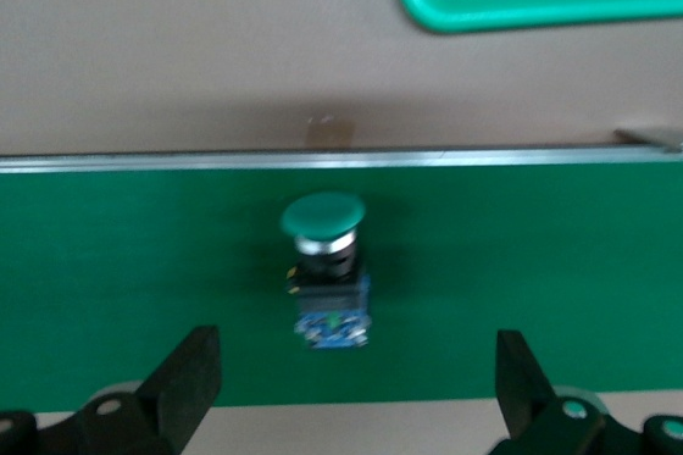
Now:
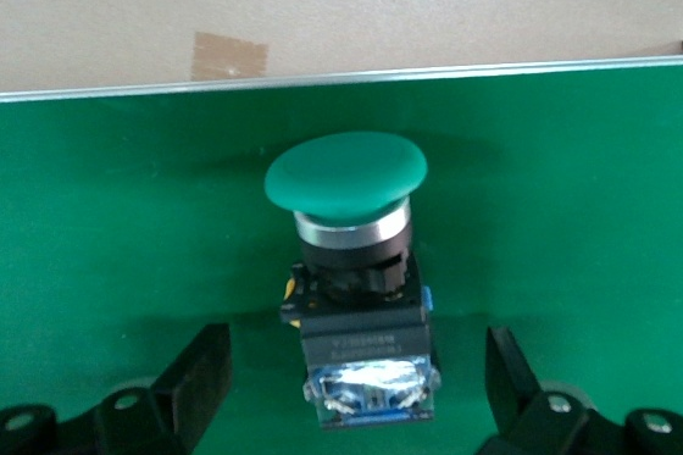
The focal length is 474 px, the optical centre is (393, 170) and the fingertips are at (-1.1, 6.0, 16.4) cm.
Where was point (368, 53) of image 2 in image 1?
[417, 132]
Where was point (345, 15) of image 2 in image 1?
[404, 109]
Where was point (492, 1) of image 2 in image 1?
[494, 102]
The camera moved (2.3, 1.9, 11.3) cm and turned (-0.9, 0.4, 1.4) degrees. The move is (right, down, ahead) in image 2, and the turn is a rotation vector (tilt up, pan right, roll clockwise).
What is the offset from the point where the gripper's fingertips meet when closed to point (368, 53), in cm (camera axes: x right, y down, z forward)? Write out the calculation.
Same point in image 1: (417, 132)
Lens distortion: small
Without the rotation = (417, 132) rotated by (0.9, -0.4, -1.4) degrees = (413, 124)
Shift in y = 124 - 53 = 71 px
Pixels from centre = 124 - 170 = -46 px
Depth = (focal length × move down - pixels from centre × move ahead) / shift = (474 × 1.9 - (-46) × 11.3) / 71 = (900.6 - (-519.8)) / 71 = 1420.4 / 71 = 20.0 cm
Right of the camera = (x - centre x) × depth / focal length = (368 - 393) × 20.0 / 474 = -1.1 cm
Down from the camera = (y - centre y) × depth / focal length = (53 - 170) × 20.0 / 474 = -4.9 cm
From the fingertips = (right, down, depth) - fingertips = (-1.1, -4.9, 20.0) - (-1.1, 6.0, 16.4) = (0.0, -10.9, 3.6) cm
Would the fingertips close on that exact spot? no
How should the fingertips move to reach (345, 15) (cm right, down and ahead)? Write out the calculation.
Same point in image 1: (404, 109)
Lens distortion: small
Without the rotation = (404, 109) rotated by (0.9, -0.4, -1.4) degrees = (399, 101)
Shift in y = 101 - 15 = 86 px
Pixels from centre = 101 - 170 = -69 px
Depth = (focal length × move down - pixels from centre × move ahead) / shift = (474 × 1.9 - (-69) × 11.3) / 86 = (900.6 - (-779.7)) / 86 = 1680.3 / 86 = 19.5 cm
Right of the camera = (x - centre x) × depth / focal length = (345 - 393) × 19.5 / 474 = -2.0 cm
Down from the camera = (y - centre y) × depth / focal length = (15 - 170) × 19.5 / 474 = -6.4 cm
From the fingertips = (right, down, depth) - fingertips = (-2.0, -6.4, 19.5) - (-1.1, 6.0, 16.4) = (-0.9, -12.4, 3.1) cm
Would the fingertips close on that exact spot? no
